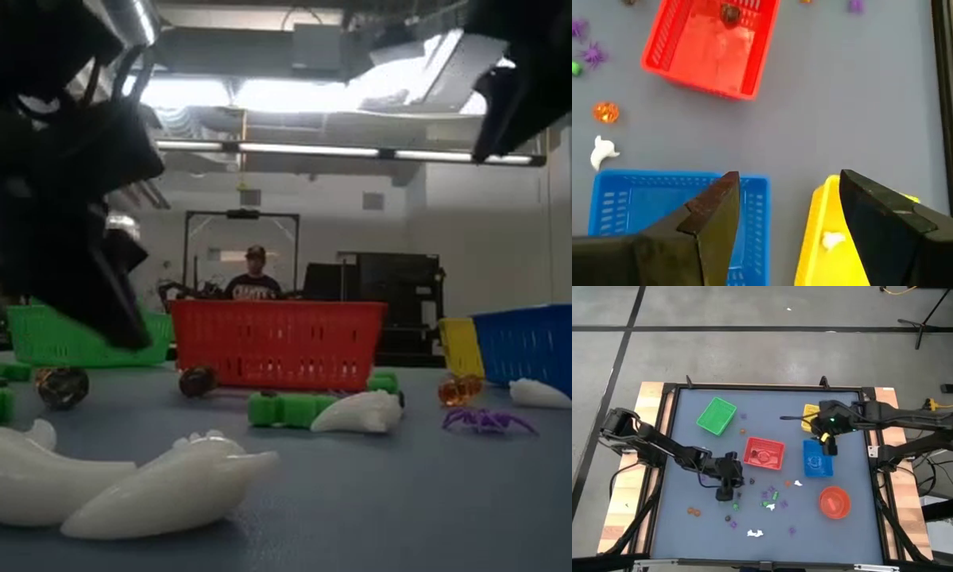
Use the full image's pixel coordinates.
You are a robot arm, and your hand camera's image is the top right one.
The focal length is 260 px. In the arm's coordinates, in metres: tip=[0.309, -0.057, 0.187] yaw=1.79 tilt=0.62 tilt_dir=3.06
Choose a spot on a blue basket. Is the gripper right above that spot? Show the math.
Blue basket: pixel (654, 207)
Spot straight below the gripper: (738, 195)
Offset right in the image ≈ -0.087 m
Offset up in the image ≈ -0.015 m
Image right, in the arm's axes = (cos(yaw), sin(yaw)) = (cos(1.79), sin(1.79)) = (-0.217, 0.976)
Image up, in the arm's axes = (-sin(yaw), cos(yaw)) = (-0.976, -0.217)
Move = offset right × image right + offset up × image up = -0.087 × (-0.217, 0.976) + (-0.015) × (-0.976, -0.217) = (0.034, -0.082) m
New position = tip + move = (0.309, -0.057) + (0.034, -0.082) = (0.343, -0.139) m
Distance to move = √(0.034² + (-0.082)²) = 0.089 m
Lined up (within 0.02 m)? 0.089 ≥ 0.02, so no
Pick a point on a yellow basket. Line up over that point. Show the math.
Yellow basket: pixel (830, 237)
Spot straight below the gripper: (738, 195)
Offset right in the image ≈ 0.107 m
Offset up in the image ≈ -0.048 m
Image right, in the arm's axes = (cos(yaw), sin(yaw)) = (cos(1.79), sin(1.79)) = (-0.217, 0.976)
Image up, in the arm's axes = (-sin(yaw), cos(yaw)) = (-0.976, -0.217)
Move = offset right × image right + offset up × image up = 0.107 × (-0.217, 0.976) + (-0.048) × (-0.976, -0.217) = (0.024, 0.115) m
New position = tip + move = (0.309, -0.057) + (0.024, 0.115) = (0.333, 0.058) m
Distance to move = √(0.024² + 0.115²) = 0.117 m
Lined up before moving (within 0.02 m)? 0.117 ≥ 0.02, so no
